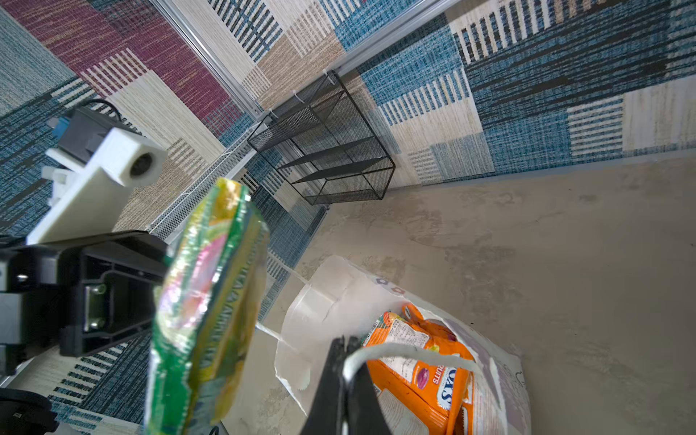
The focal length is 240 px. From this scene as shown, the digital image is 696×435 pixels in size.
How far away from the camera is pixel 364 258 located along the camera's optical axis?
675mm

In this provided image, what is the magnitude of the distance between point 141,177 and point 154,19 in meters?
0.79

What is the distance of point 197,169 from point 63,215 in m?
0.66

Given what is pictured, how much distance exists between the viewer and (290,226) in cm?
95.1

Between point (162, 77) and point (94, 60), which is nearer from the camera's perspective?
point (94, 60)

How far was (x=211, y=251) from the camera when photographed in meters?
0.11

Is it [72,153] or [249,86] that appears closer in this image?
[72,153]

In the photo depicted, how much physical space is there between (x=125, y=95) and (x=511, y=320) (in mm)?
969

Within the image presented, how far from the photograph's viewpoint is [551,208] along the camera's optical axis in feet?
1.51

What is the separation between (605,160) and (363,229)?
55.0 cm

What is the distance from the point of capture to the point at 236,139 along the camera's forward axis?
82.6 cm

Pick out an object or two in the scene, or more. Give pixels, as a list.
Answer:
- orange snack packet (421, 376)

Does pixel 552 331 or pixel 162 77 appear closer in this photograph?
pixel 552 331

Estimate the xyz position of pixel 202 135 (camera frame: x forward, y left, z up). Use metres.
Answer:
(0.754, 0.435, 0.229)

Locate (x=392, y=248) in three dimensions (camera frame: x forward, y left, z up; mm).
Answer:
(636, -125, -82)

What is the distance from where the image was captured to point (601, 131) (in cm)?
45.4

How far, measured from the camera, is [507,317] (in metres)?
0.39

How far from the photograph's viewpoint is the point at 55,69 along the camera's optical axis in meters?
0.55
